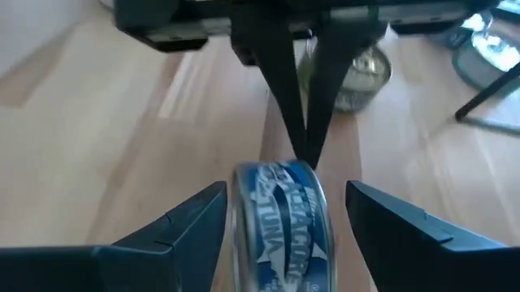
(1) Could you work out how far sideways the hand must move to line up with the tin near <284, 259>, in mm? No need to be exact.
Solution: 4 left
(2) in gripper frame, up/down to the tin near <284, 259>, in mm? No need to be exact.
Solution: 16 down
